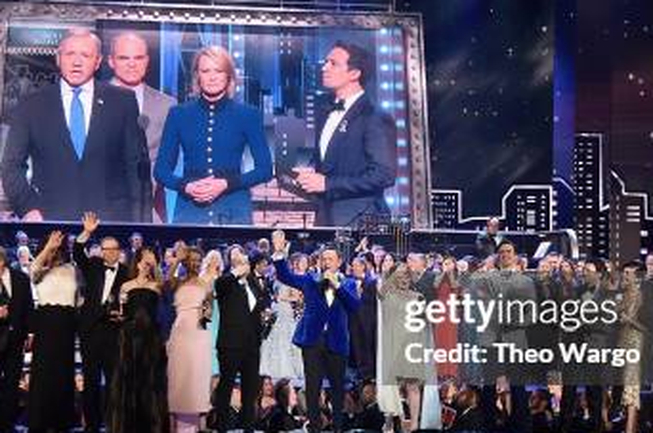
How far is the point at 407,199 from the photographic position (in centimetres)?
1709

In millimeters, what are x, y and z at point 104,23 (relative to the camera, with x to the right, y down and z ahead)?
(-2701, -2342, 16856)

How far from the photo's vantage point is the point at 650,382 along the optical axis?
42.2 ft

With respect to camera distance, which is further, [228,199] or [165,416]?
[228,199]

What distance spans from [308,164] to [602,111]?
368 cm

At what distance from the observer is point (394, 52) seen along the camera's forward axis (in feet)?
56.9

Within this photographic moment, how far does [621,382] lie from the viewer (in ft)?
42.2

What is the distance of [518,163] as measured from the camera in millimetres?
17338

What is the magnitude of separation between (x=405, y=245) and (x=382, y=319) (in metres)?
2.82

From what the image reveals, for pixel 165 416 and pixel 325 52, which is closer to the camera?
pixel 165 416

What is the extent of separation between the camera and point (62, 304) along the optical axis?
11.7 metres

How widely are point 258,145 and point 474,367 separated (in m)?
5.00

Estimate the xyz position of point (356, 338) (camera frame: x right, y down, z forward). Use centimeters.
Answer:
(28, 115, 1317)

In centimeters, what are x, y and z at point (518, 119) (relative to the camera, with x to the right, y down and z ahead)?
(238, -121, 1739)

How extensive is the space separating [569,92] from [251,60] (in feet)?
13.0

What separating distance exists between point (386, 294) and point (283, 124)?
4434 millimetres

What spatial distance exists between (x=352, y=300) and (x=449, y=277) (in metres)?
1.03

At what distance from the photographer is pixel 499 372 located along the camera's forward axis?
12.8 metres

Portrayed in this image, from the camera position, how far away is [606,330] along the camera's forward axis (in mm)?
12831

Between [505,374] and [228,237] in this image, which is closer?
[505,374]

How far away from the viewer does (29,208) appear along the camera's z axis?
16.4 m
